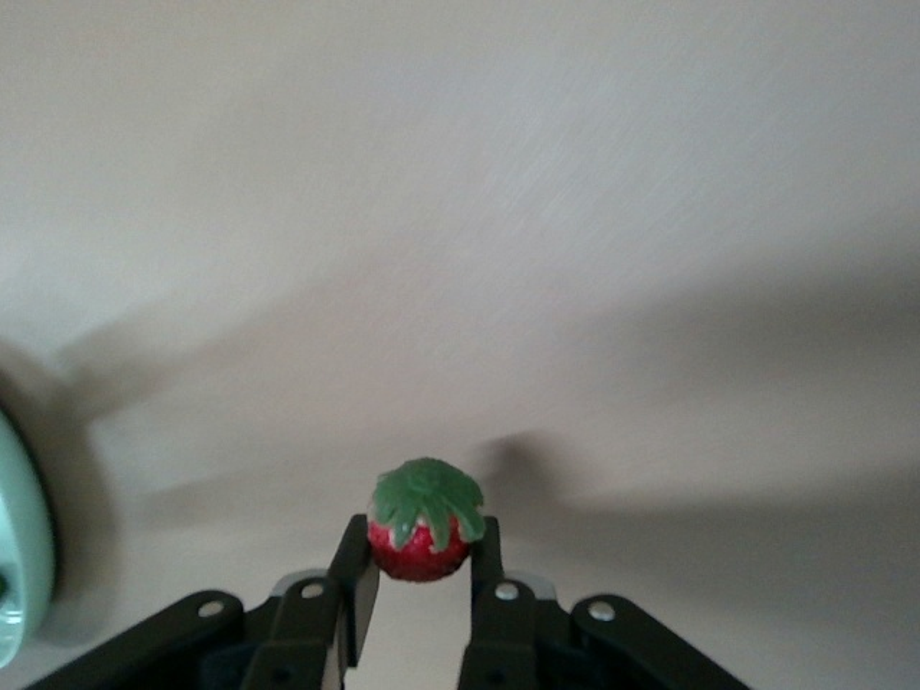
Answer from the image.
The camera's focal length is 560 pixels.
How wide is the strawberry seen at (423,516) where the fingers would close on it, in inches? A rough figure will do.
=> The strawberry seen at (423,516): about 1 inch.
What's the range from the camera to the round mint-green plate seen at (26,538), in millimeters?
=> It's about 282 millimeters away.
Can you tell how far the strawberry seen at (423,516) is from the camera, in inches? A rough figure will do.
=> It's 5 inches away.
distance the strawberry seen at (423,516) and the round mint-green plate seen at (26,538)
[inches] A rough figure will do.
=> I get 10 inches.
